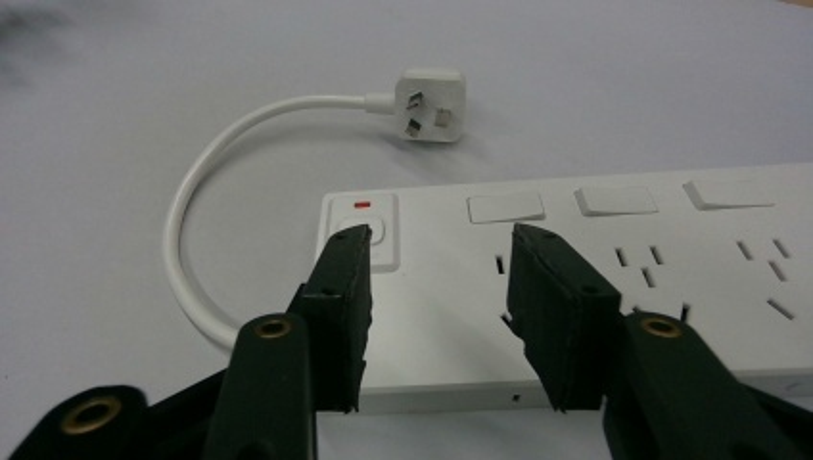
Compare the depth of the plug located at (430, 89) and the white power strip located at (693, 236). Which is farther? The plug
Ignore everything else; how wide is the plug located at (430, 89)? 3.6 cm
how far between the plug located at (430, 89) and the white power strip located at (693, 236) 13.3 cm
